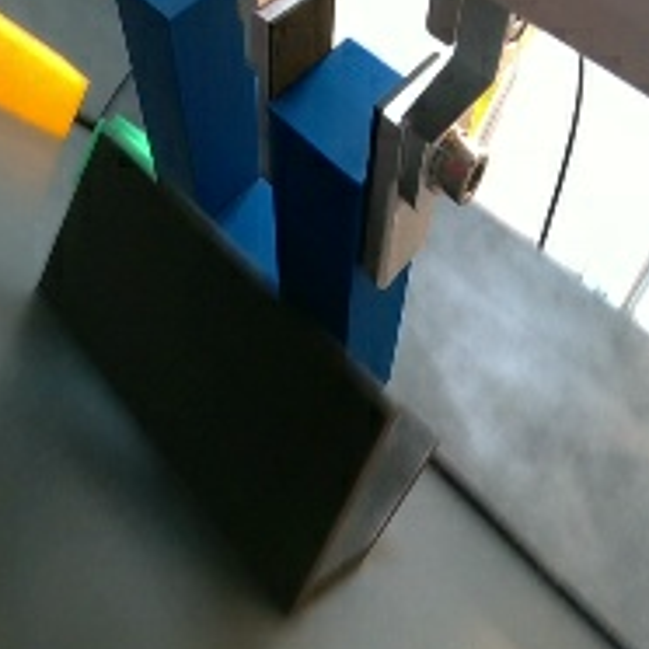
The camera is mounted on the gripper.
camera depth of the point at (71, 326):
6.8 inches
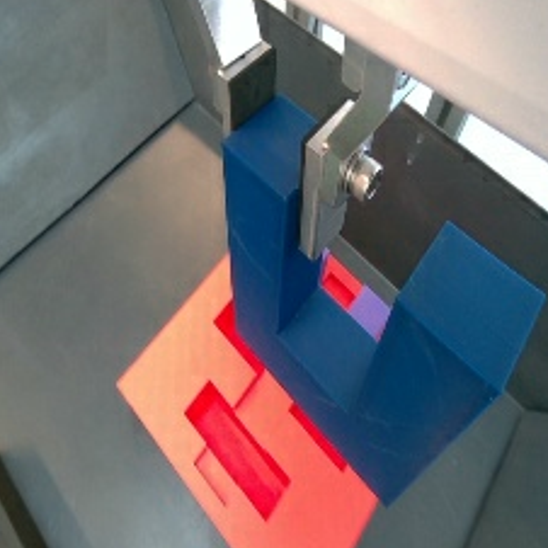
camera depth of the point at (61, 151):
19.0 inches
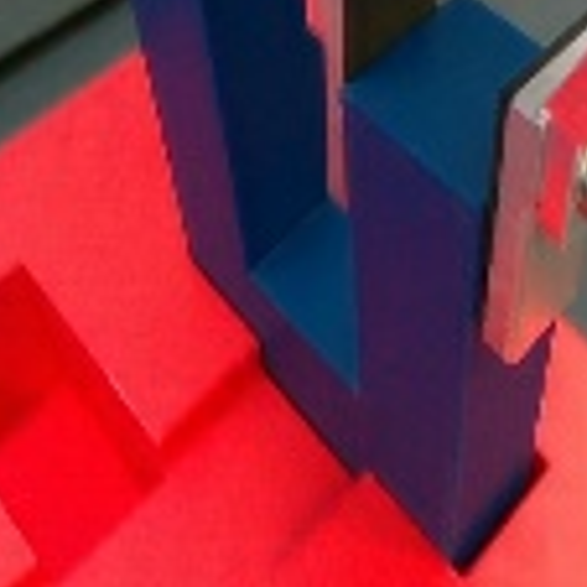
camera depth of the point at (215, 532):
8.0 inches
